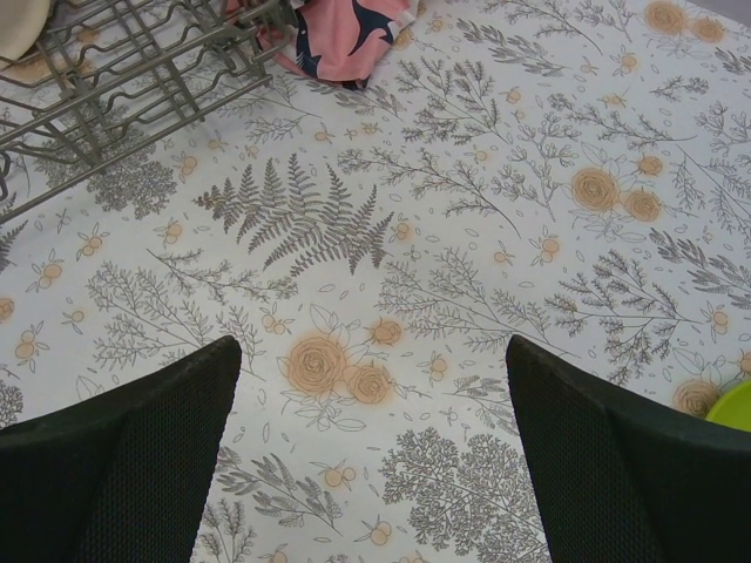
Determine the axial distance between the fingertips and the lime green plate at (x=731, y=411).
5.8 centimetres.
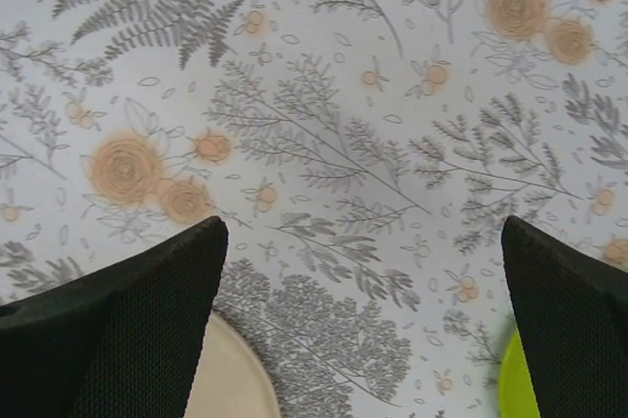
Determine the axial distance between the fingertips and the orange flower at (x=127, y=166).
10.7 centimetres.
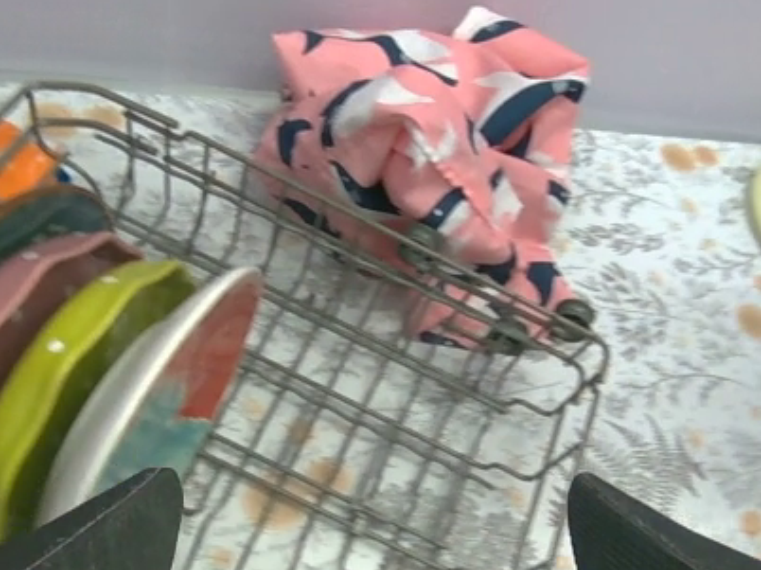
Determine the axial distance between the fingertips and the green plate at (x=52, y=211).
20.6 centimetres.
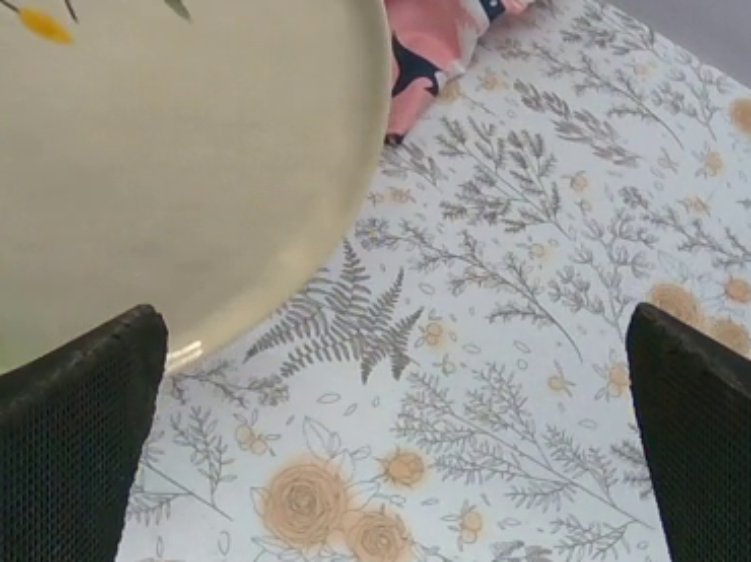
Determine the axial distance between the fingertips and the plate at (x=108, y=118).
9.0 centimetres.
